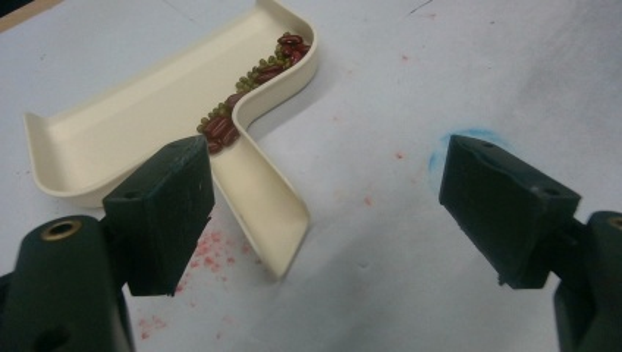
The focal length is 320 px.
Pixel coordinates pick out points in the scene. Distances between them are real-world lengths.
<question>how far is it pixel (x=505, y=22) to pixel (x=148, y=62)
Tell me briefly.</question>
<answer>The estimated distance from pixel (x=148, y=62) to pixel (x=505, y=22) is 0.243 metres.</answer>
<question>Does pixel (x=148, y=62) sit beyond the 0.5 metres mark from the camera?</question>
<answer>no</answer>
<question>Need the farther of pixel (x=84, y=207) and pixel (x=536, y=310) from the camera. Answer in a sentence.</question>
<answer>Given pixel (x=84, y=207) and pixel (x=536, y=310), the farther one from the lens is pixel (x=84, y=207).</answer>
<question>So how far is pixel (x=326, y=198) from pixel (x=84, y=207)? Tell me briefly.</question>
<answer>The distance from pixel (x=326, y=198) to pixel (x=84, y=207) is 0.132 metres.</answer>
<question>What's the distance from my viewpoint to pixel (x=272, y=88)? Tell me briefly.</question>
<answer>The distance between the lens and pixel (x=272, y=88) is 0.173 metres.</answer>
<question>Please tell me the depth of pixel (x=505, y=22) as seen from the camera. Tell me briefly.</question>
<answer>The depth of pixel (x=505, y=22) is 0.194 metres.</answer>
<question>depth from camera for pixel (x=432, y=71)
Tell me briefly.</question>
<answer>The image puts pixel (x=432, y=71) at a depth of 0.183 metres.</answer>
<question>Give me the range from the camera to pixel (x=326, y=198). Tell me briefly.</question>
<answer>Looking through the camera, pixel (x=326, y=198) is about 0.152 metres away.</answer>
